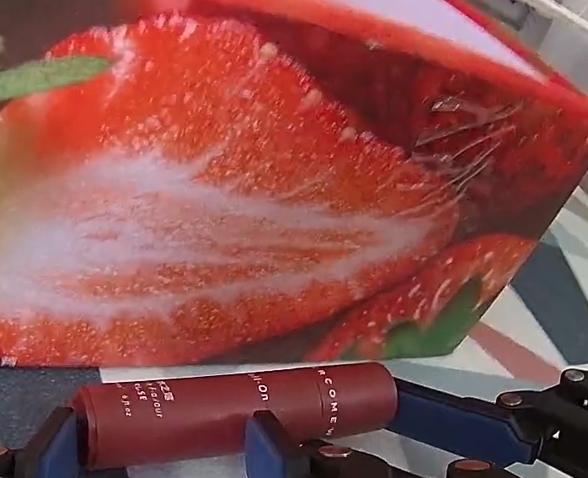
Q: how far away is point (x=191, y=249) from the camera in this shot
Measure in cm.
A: Approximately 17.0cm
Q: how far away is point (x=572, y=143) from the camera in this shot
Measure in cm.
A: Approximately 20.7cm
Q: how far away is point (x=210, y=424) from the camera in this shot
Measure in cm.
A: Approximately 15.8cm
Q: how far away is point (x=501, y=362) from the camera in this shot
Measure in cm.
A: Approximately 29.5cm
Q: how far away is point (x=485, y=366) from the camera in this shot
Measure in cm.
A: Approximately 28.6cm
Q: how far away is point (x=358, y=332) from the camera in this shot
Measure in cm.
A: Approximately 23.1cm
